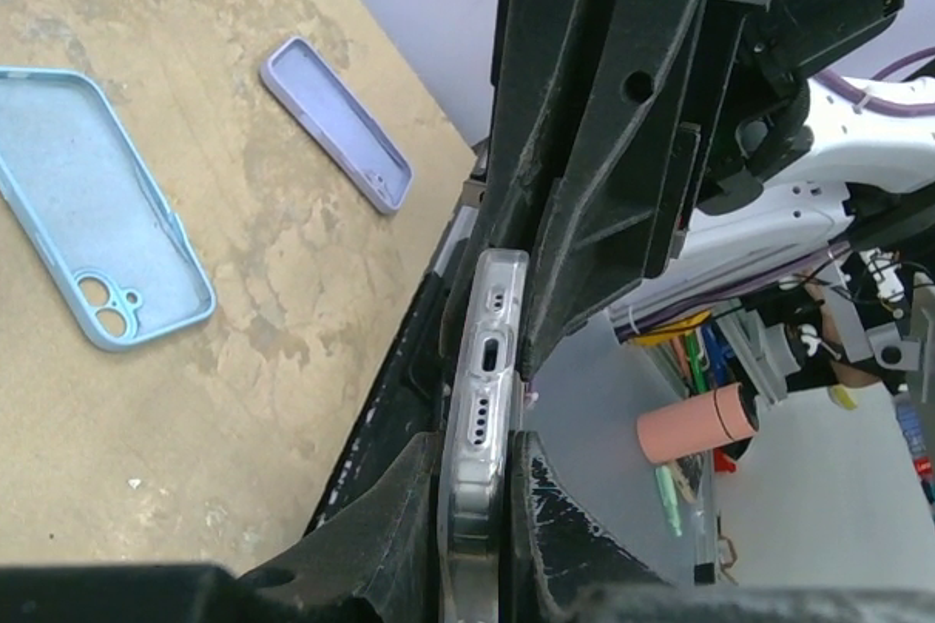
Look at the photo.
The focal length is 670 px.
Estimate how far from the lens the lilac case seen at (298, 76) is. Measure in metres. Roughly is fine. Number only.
0.53

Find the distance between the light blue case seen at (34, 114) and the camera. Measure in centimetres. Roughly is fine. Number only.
34

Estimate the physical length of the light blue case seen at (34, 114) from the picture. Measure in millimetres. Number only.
153

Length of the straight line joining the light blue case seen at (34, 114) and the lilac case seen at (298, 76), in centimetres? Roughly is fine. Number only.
23

